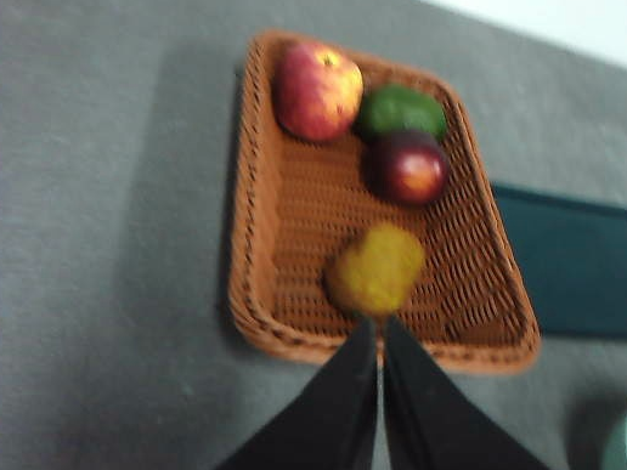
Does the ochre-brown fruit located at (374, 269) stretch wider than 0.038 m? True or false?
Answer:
True
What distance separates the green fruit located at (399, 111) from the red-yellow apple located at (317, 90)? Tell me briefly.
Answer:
About 0.075 m, straight-line.
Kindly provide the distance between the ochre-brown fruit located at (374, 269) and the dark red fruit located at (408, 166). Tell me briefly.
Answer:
They're about 0.104 m apart.
